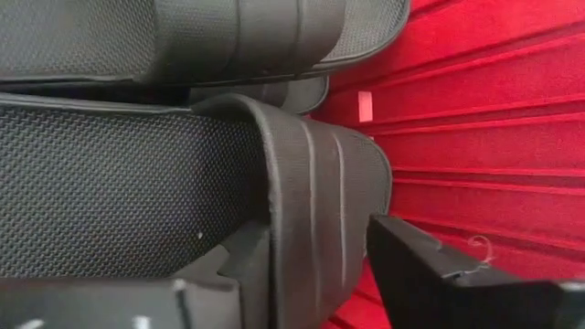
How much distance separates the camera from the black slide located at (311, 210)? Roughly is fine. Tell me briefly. About 11 cm from the camera.
